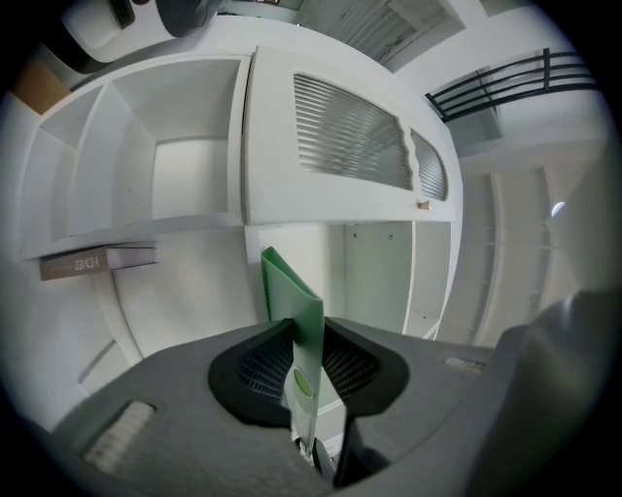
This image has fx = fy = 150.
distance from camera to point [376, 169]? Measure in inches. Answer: 8.5 inches
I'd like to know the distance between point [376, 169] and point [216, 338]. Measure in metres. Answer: 0.288 metres
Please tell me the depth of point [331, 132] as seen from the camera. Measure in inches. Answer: 7.0 inches
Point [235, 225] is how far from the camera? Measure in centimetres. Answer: 14.5 centimetres
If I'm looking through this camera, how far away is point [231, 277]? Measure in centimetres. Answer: 36.3 centimetres
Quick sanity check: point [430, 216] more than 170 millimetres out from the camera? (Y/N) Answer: Y
